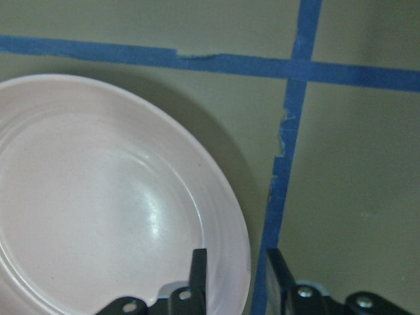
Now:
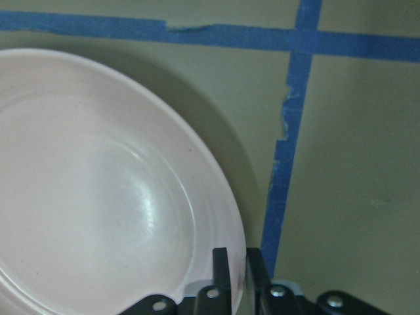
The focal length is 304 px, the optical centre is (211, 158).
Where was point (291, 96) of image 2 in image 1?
[287, 117]
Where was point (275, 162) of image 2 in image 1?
[273, 176]
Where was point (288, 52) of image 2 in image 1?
[285, 80]
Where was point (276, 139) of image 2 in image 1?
[274, 156]
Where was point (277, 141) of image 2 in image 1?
[275, 157]
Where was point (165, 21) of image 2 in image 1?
[175, 50]
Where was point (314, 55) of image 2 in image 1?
[308, 82]
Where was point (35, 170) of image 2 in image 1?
[53, 181]
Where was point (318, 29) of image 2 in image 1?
[312, 60]
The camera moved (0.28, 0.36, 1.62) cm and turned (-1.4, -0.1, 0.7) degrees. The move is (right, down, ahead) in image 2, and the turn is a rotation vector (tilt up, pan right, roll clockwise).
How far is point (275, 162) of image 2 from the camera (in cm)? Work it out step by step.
In image 1: (273, 176)
Lens distortion: small
With the camera's turn undone = (273, 176) rotated by (1.4, 0.1, -0.7) degrees = (274, 168)
Shift in y = 168 − 162 = 6 px, too small to triangulate
Depth by eye ≈ 15.7 cm
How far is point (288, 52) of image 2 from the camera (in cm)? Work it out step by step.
In image 1: (285, 80)
Lens distortion: small
With the camera's turn undone = (285, 80) rotated by (1.4, 0.1, -0.7) degrees = (285, 71)
Shift in y = 71 − 52 = 19 px
Pixels from centre = 71 − 158 = -87 px
Depth = (focal length × move down − pixels from centre × move ahead) ÷ shift = (304 × 0.36 − (-87) × 1.62) ÷ 19 = (109.44 − (-140.94)) ÷ 19 = 250.38 ÷ 19 = 13.2 cm
